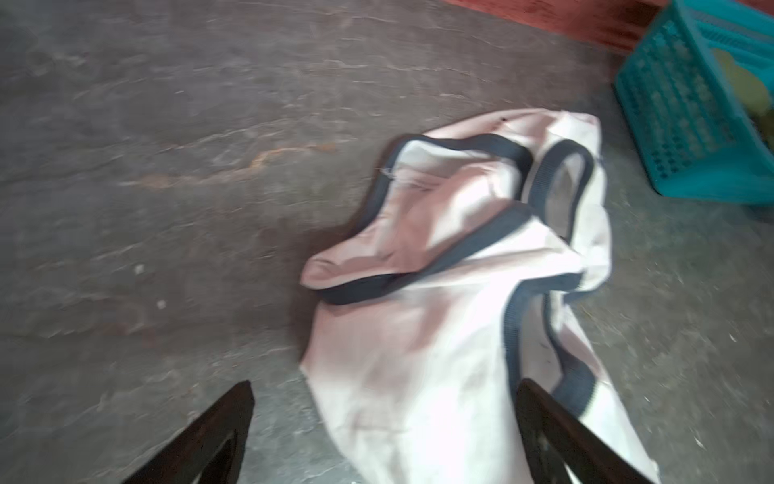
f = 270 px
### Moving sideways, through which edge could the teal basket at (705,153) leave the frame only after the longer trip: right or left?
left

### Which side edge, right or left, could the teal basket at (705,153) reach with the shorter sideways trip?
right

